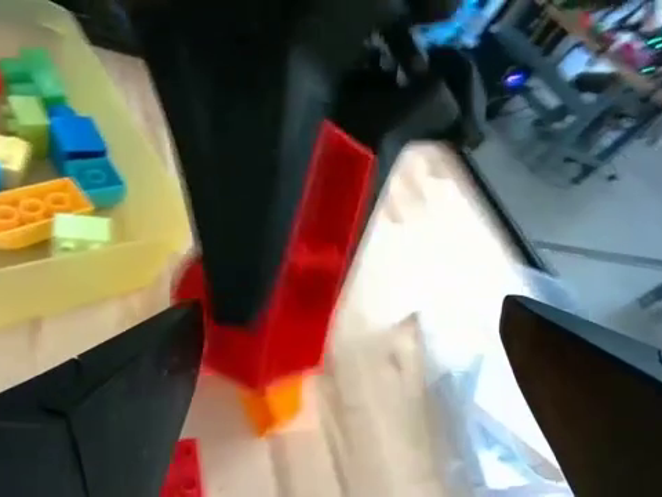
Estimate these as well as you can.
For the red brick at (313, 262), give the up-or-down offset from the gripper's boresight in the wrist image. Measure in cm.

Up by 1.0 centimeters

